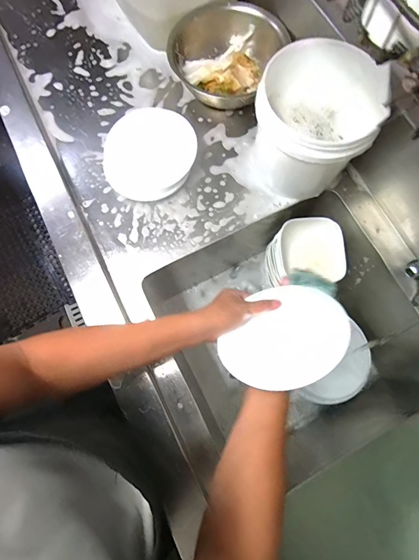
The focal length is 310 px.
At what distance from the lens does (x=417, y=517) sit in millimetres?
610

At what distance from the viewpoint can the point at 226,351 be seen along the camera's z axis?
0.48 meters

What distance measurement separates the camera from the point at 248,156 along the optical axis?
0.71 meters

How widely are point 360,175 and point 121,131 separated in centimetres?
54.2

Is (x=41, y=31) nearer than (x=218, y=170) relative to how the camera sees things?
No

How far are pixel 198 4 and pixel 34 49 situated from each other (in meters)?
0.44

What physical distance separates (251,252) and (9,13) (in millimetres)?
892

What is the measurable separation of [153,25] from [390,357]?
1.02 metres

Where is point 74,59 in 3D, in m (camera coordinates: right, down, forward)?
(-0.337, -0.550, 0.771)

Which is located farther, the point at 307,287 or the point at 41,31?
the point at 41,31

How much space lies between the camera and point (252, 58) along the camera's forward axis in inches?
29.78

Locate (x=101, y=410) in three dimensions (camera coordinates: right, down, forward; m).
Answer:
(-0.182, 0.219, 0.517)

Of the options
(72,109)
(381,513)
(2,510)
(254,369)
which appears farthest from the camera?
(72,109)

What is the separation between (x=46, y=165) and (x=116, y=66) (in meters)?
0.32

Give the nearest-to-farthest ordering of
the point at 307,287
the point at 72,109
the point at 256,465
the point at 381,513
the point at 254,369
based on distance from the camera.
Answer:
1. the point at 256,465
2. the point at 254,369
3. the point at 307,287
4. the point at 381,513
5. the point at 72,109

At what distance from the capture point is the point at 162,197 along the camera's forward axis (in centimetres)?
67.0

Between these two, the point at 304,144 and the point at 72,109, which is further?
the point at 72,109

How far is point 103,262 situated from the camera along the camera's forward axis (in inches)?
25.73

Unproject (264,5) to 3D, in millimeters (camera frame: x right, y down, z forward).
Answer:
(126, -624, 702)

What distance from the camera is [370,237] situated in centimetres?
68.9

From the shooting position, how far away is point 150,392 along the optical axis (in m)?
0.57

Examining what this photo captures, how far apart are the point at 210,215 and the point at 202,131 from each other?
0.21m

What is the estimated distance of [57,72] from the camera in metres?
0.76
